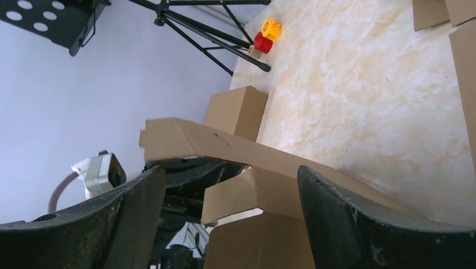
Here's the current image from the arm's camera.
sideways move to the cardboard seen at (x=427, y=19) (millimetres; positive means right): 220
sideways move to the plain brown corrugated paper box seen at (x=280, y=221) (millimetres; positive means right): 28
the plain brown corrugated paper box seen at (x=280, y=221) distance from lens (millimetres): 137
